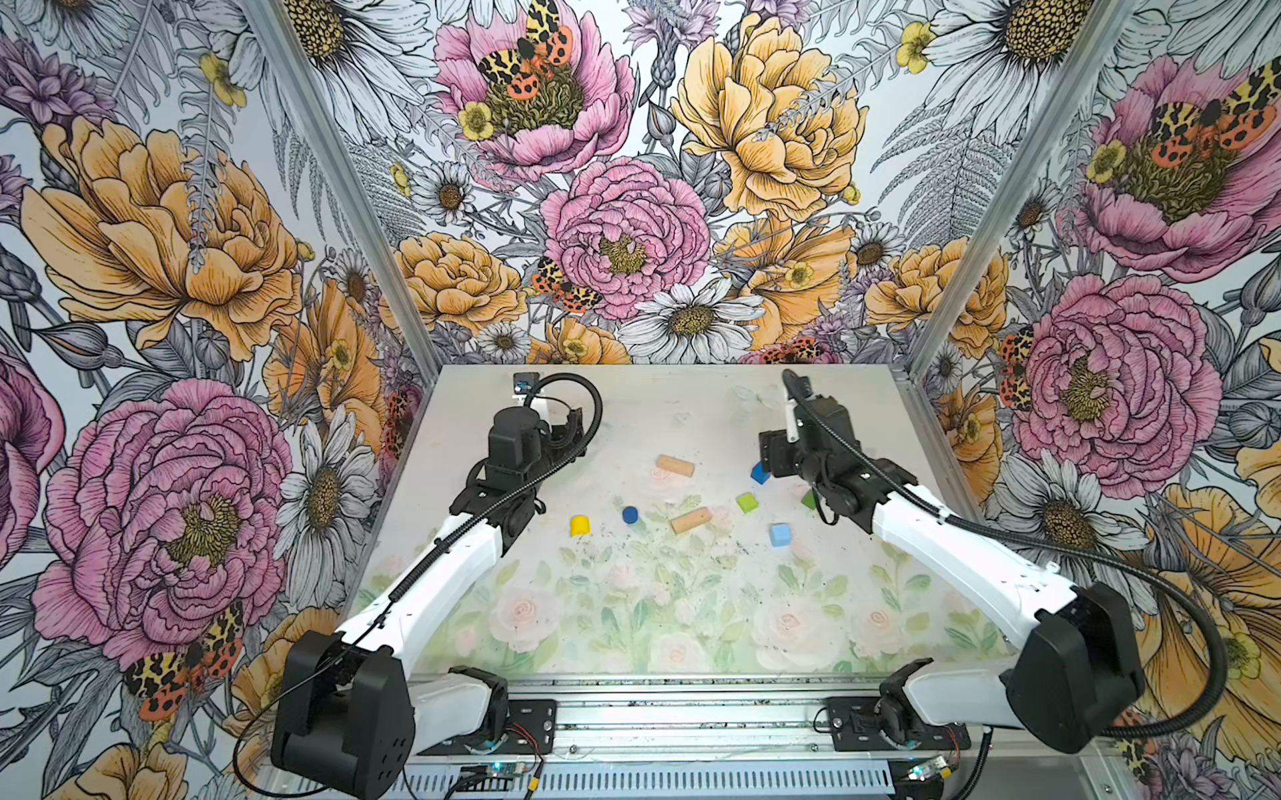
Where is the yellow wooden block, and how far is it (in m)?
(580, 525), 0.960 m
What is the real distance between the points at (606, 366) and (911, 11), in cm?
84.4
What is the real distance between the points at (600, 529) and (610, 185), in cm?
64.1
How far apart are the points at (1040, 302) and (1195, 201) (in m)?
0.264
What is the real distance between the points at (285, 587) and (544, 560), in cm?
38.9
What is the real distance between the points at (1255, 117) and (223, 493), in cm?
131.6
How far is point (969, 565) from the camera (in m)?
0.490
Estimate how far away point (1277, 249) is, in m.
0.559
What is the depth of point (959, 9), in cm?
74.5
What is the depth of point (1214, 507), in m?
0.621
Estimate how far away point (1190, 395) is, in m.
0.646
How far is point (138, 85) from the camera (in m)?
0.548
